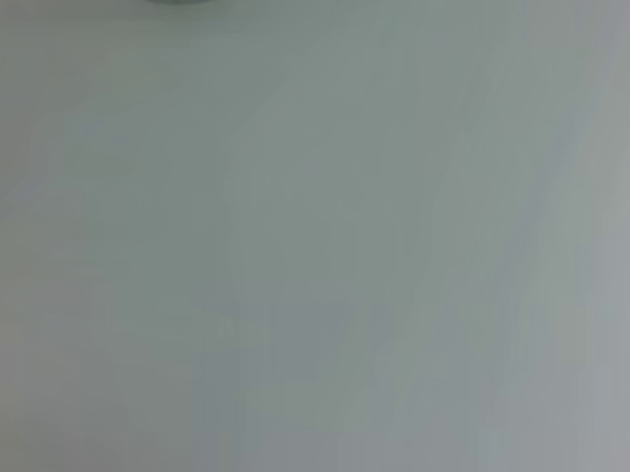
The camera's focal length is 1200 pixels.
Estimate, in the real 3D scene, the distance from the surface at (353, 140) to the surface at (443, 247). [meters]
0.053
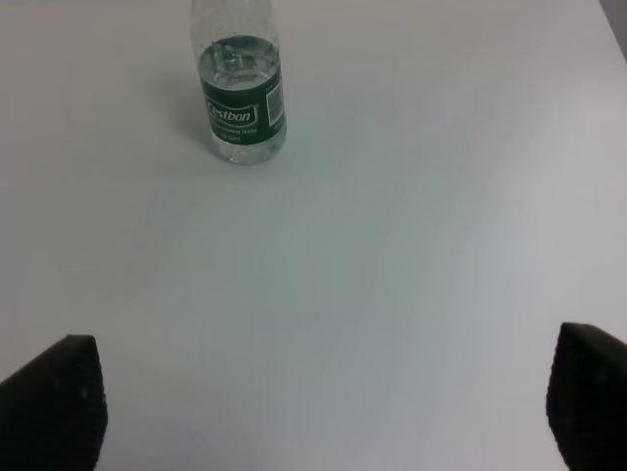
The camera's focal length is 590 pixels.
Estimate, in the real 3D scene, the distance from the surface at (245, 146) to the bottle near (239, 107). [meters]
0.039
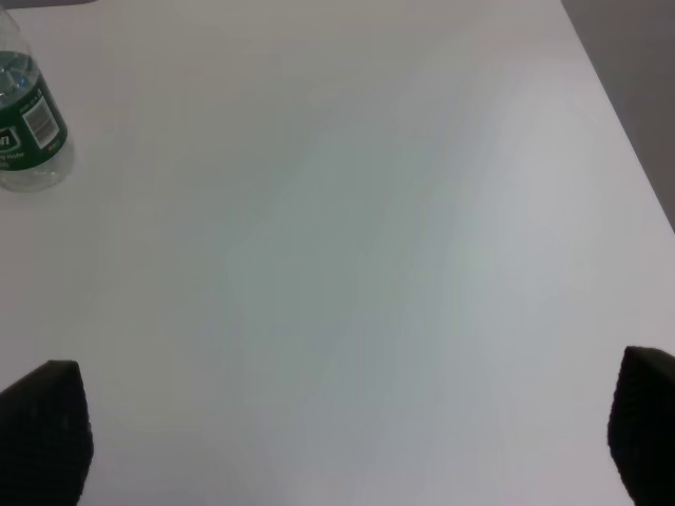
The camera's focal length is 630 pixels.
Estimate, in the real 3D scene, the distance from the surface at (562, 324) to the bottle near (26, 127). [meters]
0.344
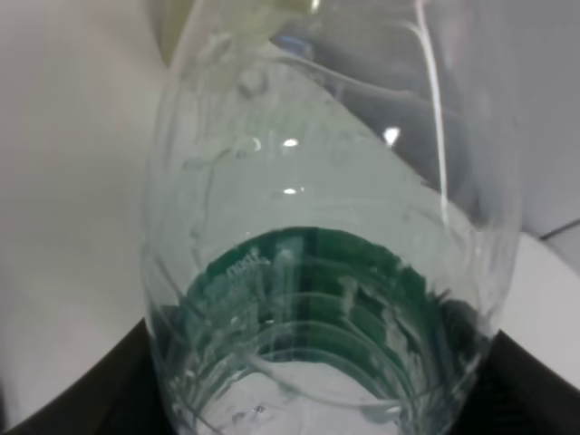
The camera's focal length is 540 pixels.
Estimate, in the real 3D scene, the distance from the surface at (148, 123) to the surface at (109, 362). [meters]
0.231
